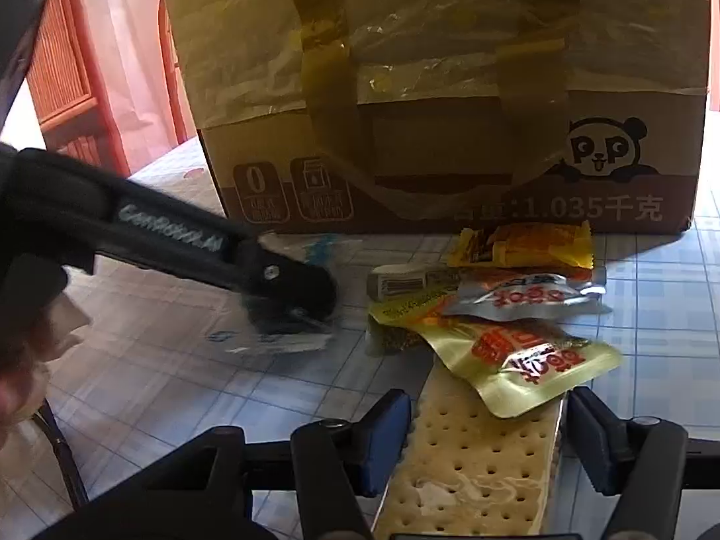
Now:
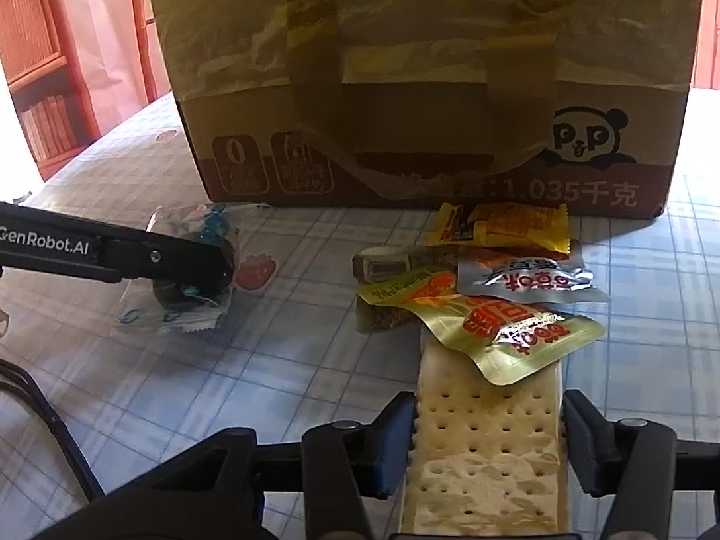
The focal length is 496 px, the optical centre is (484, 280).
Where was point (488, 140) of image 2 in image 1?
[506, 157]
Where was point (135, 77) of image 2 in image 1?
[165, 120]
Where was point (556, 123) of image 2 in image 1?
[574, 136]
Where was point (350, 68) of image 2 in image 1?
[364, 89]
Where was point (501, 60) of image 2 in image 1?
[513, 73]
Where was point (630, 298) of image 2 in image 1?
[658, 311]
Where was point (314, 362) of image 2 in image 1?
[325, 382]
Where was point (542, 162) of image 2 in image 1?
[562, 179]
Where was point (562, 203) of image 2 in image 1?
[584, 220]
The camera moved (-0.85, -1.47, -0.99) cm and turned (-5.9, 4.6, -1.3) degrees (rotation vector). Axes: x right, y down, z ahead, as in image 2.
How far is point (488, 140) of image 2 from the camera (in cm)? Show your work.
In image 1: (506, 157)
Lens distortion: small
With the camera's turn undone = (506, 157) rotated by (5.9, -4.6, 1.3) degrees = (470, 101)
Shift in y = 101 − 140 = -39 px
Pixels from centre = 101 − 280 = -179 px
Depth = (focal length × move down − pixels from centre × move ahead) ÷ shift = (496 × (-1.47) − (-179) × (-0.99)) ÷ (-39) = (-729.12 − 177.21) ÷ (-39) = -906.33 ÷ (-39) = 23.2 cm
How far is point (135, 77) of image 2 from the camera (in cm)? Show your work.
In image 1: (165, 120)
Lens distortion: too large to triangulate
Estimated depth ≈ 56.7 cm
